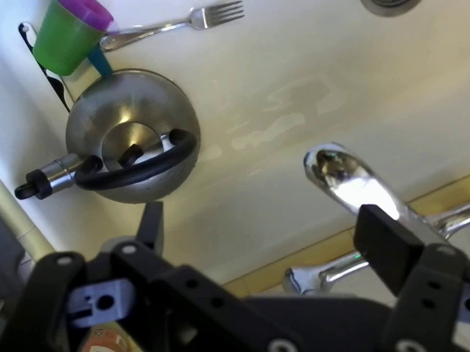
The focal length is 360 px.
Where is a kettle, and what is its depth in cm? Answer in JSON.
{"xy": [132, 125], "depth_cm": 43.2}
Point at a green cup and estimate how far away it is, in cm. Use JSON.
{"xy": [67, 40], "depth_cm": 46.3}
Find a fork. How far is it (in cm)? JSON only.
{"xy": [215, 15], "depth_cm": 51.0}
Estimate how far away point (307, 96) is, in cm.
55.9
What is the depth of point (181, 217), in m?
0.613
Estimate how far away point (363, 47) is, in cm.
53.8
